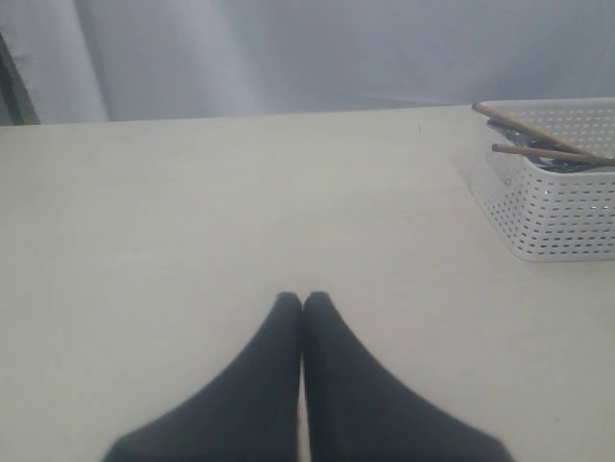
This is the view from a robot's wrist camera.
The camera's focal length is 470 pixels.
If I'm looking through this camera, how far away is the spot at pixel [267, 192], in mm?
504 millimetres

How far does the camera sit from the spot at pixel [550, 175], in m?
0.351 metres

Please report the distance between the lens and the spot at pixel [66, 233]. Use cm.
44.8 centimetres

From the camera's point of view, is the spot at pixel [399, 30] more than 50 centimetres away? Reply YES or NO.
YES

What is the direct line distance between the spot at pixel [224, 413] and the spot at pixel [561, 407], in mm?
300 millimetres

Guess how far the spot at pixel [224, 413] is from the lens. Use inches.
2.5 inches

